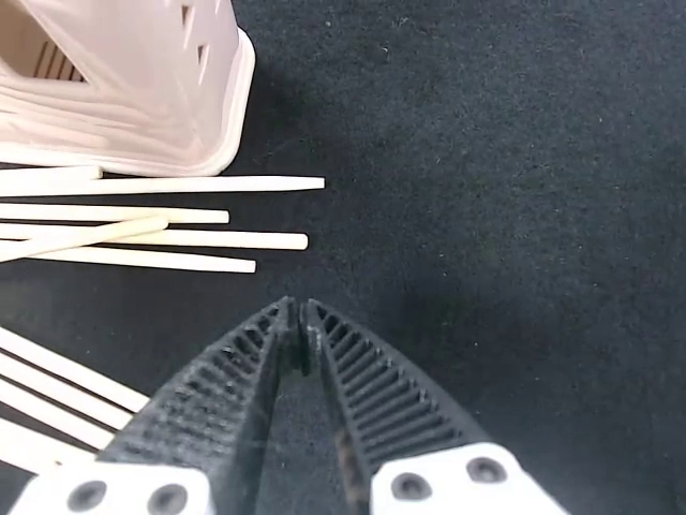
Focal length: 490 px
**Give the depth of the surface at (249, 19) relative to the camera. (Unit: cm) No need to be exact.**
21 centimetres

**Is the surface at (76, 57) farther from the camera than the surface at (59, 226)?**
no

**What depth does the camera see the surface at (209, 190) at? (Unit: cm) No need to be exact.**
19 centimetres

**Check: the surface at (449, 285) nearer than 8.4 centimetres to camera?**
no

**Tell me the distance from the camera to the surface at (428, 182). (Unit: cm) No need to be exact.**
19 centimetres

**At what distance from the camera does the surface at (104, 426) appear? (Unit: cm) No need to be exact.**
17 centimetres

